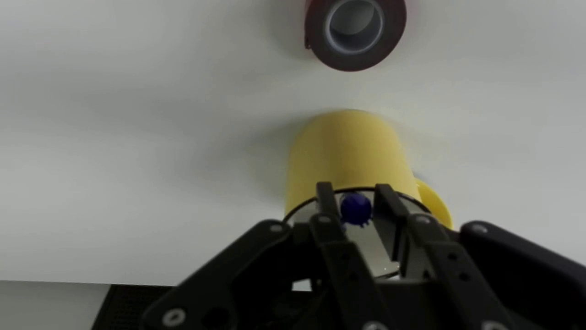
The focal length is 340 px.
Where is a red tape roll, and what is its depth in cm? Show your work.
Pixel: (355, 28)
Edges: (305, 35), (401, 35)
Span in pixels = 401 - 305 = 96 px
Actual span ≈ 5.2 cm
Distance from the camera = focal length * actual span / span in pixels = 340 * 5.2 / 96 = 18.4 cm
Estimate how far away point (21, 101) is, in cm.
24.2
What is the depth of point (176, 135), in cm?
26.1
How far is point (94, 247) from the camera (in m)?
0.370
